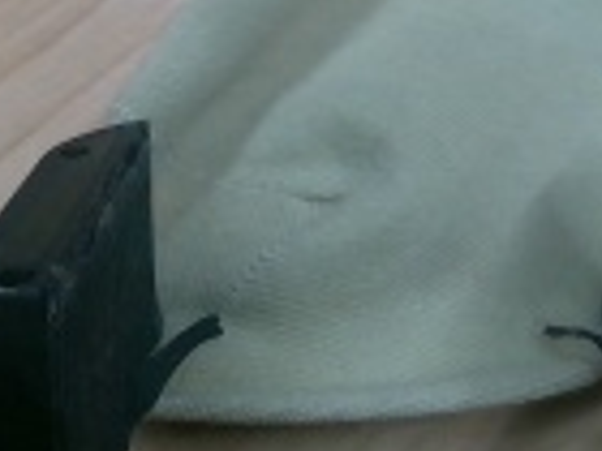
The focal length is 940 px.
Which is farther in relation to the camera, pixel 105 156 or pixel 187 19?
pixel 187 19

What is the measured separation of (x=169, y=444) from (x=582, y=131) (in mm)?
57

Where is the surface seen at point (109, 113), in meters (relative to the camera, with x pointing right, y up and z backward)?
(-0.023, 0.014, -0.113)

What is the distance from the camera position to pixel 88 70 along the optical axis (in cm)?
12.2

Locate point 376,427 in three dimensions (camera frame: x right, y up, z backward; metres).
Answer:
(0.008, -0.022, -0.104)

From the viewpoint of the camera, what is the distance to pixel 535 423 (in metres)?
0.104

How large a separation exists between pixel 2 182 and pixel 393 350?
0.054 meters

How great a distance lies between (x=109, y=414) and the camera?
0.080 m

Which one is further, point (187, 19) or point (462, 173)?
point (187, 19)

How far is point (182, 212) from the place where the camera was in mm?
97

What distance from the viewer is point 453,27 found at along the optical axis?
0.106 meters

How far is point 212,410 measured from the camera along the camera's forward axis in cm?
10.0

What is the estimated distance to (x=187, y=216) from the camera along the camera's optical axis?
97 millimetres

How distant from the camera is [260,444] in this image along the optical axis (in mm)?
103

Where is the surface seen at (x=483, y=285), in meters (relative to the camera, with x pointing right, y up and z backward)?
(0.019, -0.006, -0.096)

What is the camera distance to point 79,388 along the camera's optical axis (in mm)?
73

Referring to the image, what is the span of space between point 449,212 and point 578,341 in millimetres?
19

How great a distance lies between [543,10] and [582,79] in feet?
0.034
